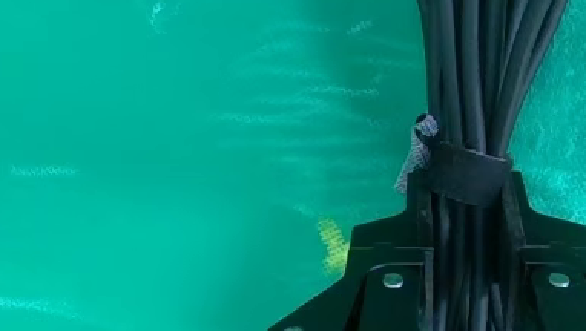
<question>Identify the one closer to the camera: point 442,101 or point 404,34. Reply in plain English.</question>
<answer>Looking at point 442,101 and point 404,34, the camera sits closer to point 442,101.</answer>
<question>Identify the one closer to the camera: point 258,307 or point 569,256. Reply in plain English.</question>
<answer>Looking at point 258,307 and point 569,256, the camera sits closer to point 569,256.</answer>
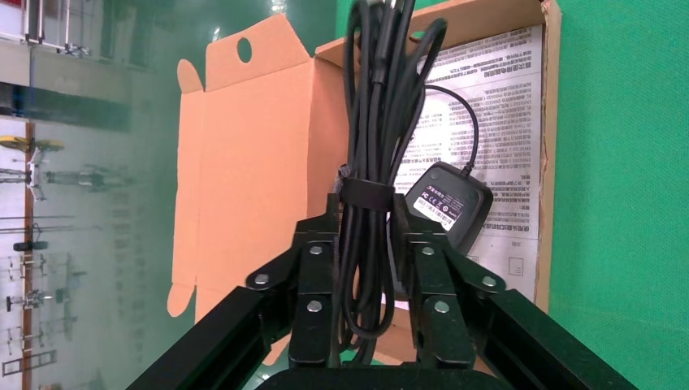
<question>Identify the one closer to the camera: the white printed sheet at 487,97 or point 329,18. Reply in plain English.</question>
<answer>Looking at the white printed sheet at 487,97 and point 329,18, the camera sits closer to the white printed sheet at 487,97.</answer>
<question>Identify the one closer to the camera: point 571,56 or point 218,124. Reply in plain English.</question>
<answer>Looking at point 571,56 and point 218,124, the camera sits closer to point 571,56.</answer>
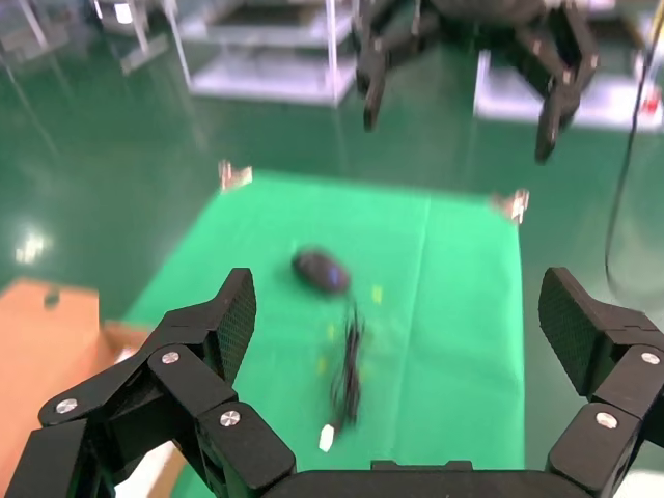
<question>Identify the one closer to the camera: point 362,419 or the mouse at 320,269. Reply in plain English.</question>
<answer>Looking at point 362,419 and the mouse at 320,269, the camera sits closer to point 362,419.</answer>
<question>Identify the one closer to the camera: point 421,386 or point 648,363. Reply in plain English.</question>
<answer>Looking at point 421,386 and point 648,363, the camera sits closer to point 648,363.</answer>
